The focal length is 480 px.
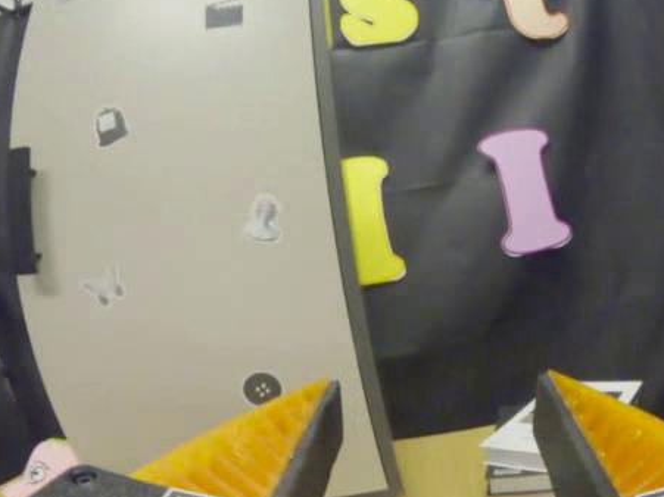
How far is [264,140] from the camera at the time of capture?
452 mm

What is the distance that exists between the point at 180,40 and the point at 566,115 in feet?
2.56

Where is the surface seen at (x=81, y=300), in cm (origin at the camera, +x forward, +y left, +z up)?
(41.2, 24.5, -6.2)

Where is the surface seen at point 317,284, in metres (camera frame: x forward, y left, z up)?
(0.460, 0.015, -0.040)

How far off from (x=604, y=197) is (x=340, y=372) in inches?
28.06

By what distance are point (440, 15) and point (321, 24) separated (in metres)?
0.65

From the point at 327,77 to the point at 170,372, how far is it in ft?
1.22

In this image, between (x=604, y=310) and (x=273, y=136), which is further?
(x=604, y=310)

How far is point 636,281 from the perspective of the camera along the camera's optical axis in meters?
0.82

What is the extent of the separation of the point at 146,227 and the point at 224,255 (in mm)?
82

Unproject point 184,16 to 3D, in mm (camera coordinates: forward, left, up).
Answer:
(436, 172, 273)

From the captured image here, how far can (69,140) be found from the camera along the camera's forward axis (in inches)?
16.09

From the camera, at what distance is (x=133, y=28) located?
0.42m

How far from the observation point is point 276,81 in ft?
1.50

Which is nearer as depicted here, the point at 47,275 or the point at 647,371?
the point at 47,275

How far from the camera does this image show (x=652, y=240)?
801mm

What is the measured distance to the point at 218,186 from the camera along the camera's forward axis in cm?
44.2

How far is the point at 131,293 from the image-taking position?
1.387ft

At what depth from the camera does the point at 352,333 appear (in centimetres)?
46.3

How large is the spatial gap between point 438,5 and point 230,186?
2.771ft

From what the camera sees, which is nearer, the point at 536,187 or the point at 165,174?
the point at 165,174
